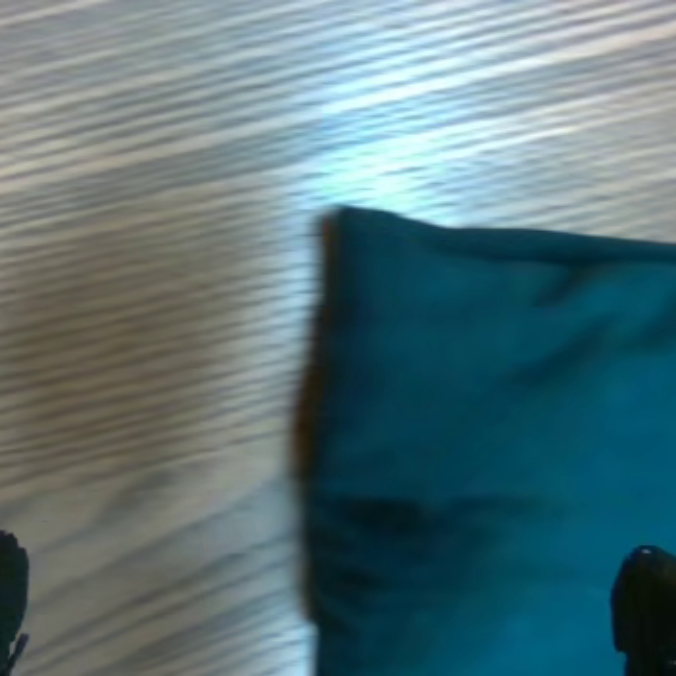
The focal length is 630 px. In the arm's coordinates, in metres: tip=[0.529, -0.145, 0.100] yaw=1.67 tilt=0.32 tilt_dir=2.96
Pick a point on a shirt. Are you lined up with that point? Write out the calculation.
Shirt: pixel (611, 423)
Going straight down, the gripper lands at: (292, 407)
Offset right in the image ≈ 0.100 m
Offset up in the image ≈ -0.004 m
Image right, in the arm's axes = (cos(yaw), sin(yaw)) = (cos(1.67), sin(1.67)) = (-0.099, 0.995)
Image up, in the arm's axes = (-sin(yaw), cos(yaw)) = (-0.995, -0.099)
Move = offset right × image right + offset up × image up = 0.100 × (-0.099, 0.995) + (-0.004) × (-0.995, -0.099) = (-0.006, 0.100) m
Target = tip + move = (0.529, -0.145) + (-0.006, 0.100) = (0.523, -0.045) m
Distance to move = √((-0.006)² + 0.100²) = 0.100 m
Lined up (within 0.02 m)? 0.100 ≥ 0.02, so no
